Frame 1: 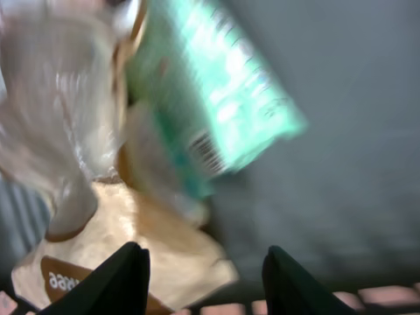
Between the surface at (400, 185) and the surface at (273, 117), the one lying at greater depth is the surface at (400, 185).
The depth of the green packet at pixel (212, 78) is 0.165 metres.
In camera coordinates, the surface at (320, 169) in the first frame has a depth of 0.197 metres.
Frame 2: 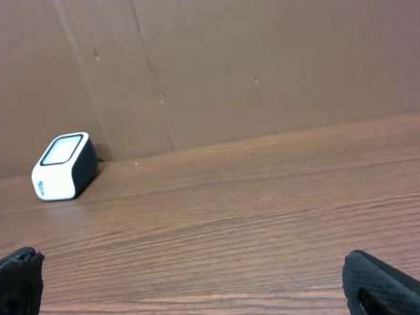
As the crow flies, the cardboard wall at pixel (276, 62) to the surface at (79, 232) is 0.447 metres.
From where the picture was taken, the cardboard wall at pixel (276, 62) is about 0.561 metres away.
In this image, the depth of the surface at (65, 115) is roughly 0.644 metres.
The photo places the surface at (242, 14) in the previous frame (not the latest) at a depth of 0.178 metres.
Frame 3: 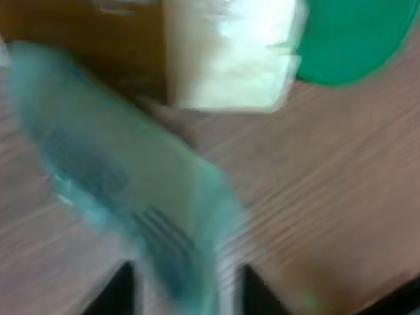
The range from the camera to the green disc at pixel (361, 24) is 0.126 metres.
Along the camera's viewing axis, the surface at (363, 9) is 0.124 metres out.
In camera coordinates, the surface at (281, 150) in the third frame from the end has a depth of 0.195 metres.
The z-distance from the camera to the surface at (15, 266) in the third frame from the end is 0.205 metres.
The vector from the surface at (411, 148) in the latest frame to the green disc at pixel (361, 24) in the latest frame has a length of 0.202 metres.
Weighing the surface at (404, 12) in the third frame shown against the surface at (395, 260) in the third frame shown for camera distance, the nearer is the surface at (404, 12) in the third frame shown.
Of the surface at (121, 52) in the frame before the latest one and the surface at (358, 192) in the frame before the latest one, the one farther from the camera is the surface at (121, 52) in the frame before the latest one.
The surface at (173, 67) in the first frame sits 0.163 metres from the camera.
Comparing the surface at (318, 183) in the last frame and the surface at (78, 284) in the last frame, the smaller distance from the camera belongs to the surface at (78, 284) in the last frame.
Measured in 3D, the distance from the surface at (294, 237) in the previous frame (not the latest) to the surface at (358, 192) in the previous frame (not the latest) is 0.118 metres.
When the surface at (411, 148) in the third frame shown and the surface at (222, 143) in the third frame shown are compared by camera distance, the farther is the surface at (411, 148) in the third frame shown.
